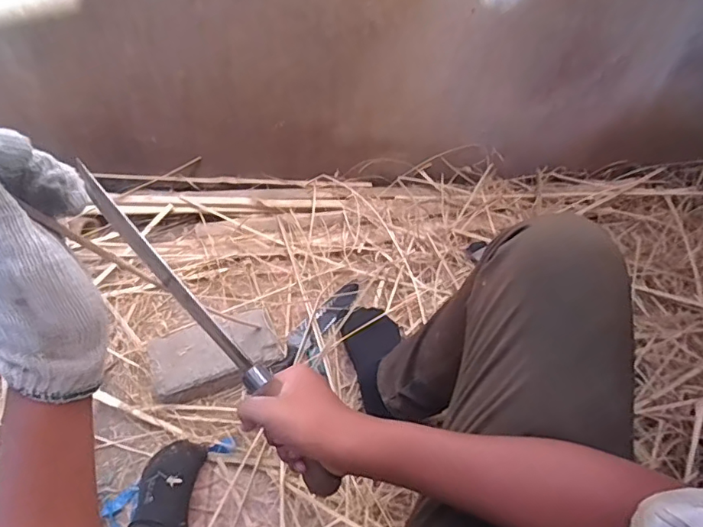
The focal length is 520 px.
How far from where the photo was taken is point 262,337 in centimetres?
86.1

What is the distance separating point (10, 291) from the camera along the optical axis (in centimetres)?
26.5

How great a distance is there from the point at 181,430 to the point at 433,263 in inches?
20.86

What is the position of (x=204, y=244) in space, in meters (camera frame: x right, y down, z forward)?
(-0.287, -0.038, 0.991)

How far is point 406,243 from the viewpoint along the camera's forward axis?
101.2 cm

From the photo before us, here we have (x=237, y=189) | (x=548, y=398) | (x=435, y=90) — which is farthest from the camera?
(x=237, y=189)

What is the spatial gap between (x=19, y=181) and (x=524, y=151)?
96.7 cm

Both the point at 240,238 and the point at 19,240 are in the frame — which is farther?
the point at 240,238

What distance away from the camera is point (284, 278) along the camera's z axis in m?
0.98

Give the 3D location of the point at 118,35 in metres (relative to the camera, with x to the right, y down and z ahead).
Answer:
(-0.377, -0.368, 0.812)

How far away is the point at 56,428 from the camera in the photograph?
29.1 centimetres

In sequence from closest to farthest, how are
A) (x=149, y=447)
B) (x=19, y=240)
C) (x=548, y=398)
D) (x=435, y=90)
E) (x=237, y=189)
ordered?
(x=19, y=240), (x=548, y=398), (x=149, y=447), (x=435, y=90), (x=237, y=189)

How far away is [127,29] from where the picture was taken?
2.642 ft

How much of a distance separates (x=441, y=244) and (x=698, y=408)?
460 mm

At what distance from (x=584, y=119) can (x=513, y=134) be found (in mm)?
141

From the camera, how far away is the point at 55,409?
0.29 meters

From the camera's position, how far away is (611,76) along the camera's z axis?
934 millimetres

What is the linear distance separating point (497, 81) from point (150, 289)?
28.75 inches

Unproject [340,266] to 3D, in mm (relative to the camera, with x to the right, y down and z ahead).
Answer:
(-23, 6, 1005)

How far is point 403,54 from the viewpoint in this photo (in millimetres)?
879

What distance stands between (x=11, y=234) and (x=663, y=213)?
43.16 inches

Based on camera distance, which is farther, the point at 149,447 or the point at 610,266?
the point at 149,447

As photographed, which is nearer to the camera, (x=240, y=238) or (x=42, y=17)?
(x=42, y=17)
